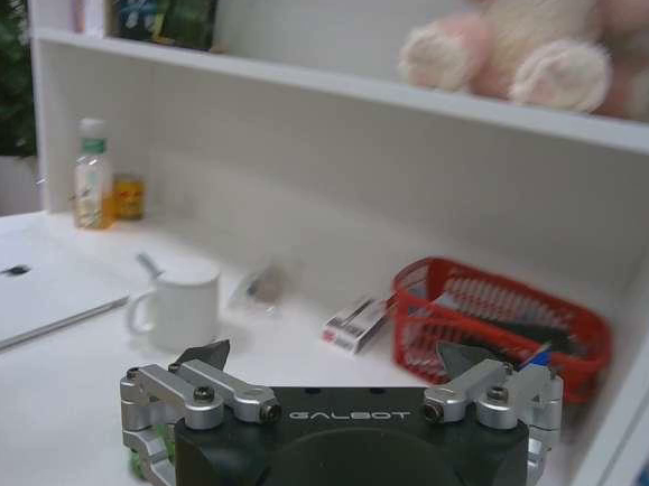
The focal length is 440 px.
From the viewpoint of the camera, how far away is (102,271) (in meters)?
0.67

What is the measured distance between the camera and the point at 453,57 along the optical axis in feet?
1.39

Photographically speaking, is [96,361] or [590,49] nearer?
[590,49]

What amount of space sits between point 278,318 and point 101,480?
1.087 ft

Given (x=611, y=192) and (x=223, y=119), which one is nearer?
(x=611, y=192)

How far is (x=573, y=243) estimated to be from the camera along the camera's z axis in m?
0.59

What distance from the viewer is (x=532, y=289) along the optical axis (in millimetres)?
621

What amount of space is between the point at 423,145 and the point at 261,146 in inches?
12.66

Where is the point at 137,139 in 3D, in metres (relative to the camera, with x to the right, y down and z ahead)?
(-0.428, -0.238, 0.992)

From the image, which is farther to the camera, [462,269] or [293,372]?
[462,269]

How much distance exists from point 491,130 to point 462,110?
247mm

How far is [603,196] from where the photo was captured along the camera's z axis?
0.57 m

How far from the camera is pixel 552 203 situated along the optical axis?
599 mm

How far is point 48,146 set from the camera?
2.745 ft

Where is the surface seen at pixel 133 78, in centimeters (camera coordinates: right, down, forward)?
(-41.3, -35.6, 93.8)

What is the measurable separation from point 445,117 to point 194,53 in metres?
0.36

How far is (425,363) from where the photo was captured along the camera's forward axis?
559mm

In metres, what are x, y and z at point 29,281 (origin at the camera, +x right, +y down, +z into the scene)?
(-0.417, 0.055, 0.604)

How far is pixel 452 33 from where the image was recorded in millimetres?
426

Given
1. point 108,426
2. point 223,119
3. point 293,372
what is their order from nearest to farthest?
point 108,426
point 293,372
point 223,119

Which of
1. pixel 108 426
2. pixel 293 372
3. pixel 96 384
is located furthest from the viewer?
pixel 293 372

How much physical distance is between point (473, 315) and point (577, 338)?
13.3 centimetres

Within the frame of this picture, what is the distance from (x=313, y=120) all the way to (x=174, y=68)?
37.7cm
